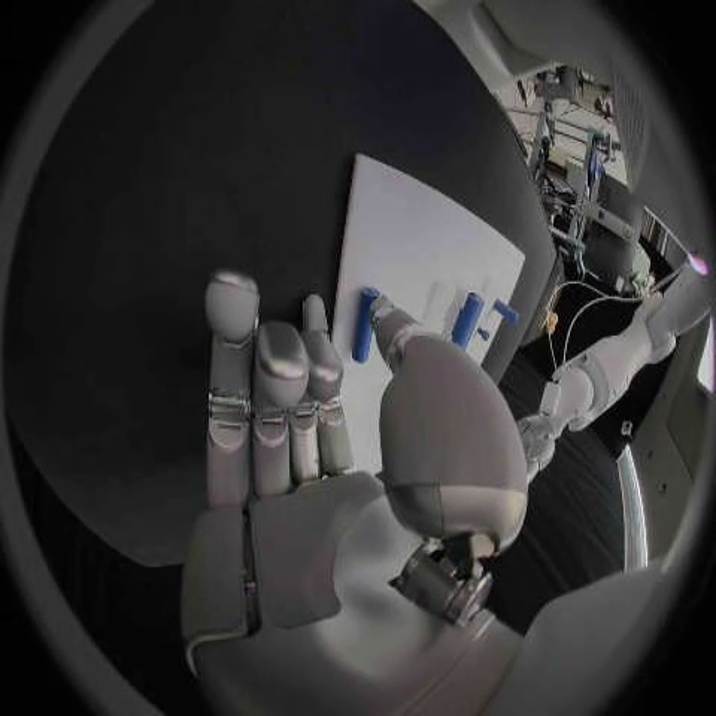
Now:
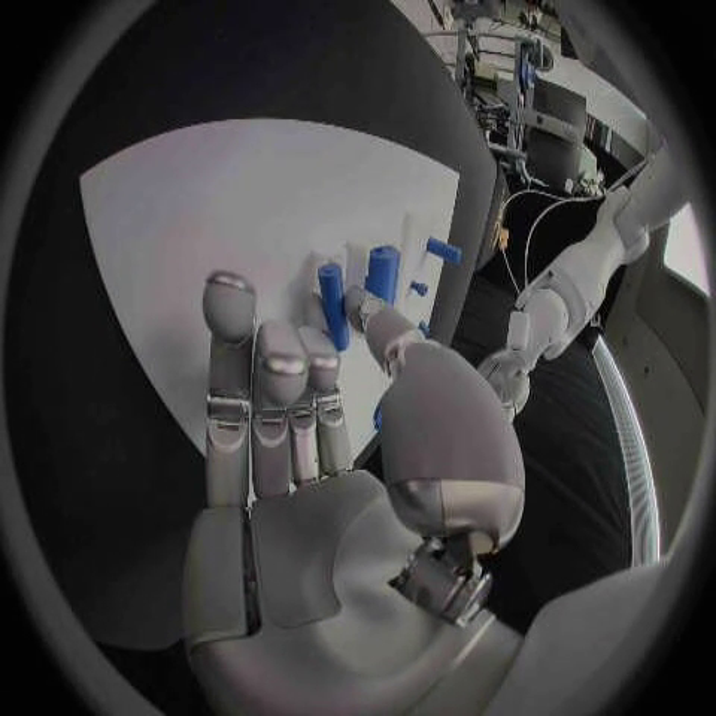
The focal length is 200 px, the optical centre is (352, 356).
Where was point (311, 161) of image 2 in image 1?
[449, 223]
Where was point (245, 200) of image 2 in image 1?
[418, 230]
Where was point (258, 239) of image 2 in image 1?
[417, 255]
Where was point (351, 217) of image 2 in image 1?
[458, 265]
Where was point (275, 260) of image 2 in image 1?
[419, 272]
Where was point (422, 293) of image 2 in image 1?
[485, 337]
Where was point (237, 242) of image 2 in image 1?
[408, 251]
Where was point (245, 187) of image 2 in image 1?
[420, 222]
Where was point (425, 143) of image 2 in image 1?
[507, 228]
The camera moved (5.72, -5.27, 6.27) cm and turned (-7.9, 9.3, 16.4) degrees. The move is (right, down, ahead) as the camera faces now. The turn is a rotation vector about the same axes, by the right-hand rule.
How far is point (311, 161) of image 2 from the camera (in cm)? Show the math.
Same point in image 1: (449, 223)
Lens distortion: too large to triangulate
Depth by eye: about 9.6 cm
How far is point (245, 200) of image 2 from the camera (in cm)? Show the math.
Same point in image 1: (418, 230)
Lens distortion: too large to triangulate
Depth by eye: about 8.1 cm
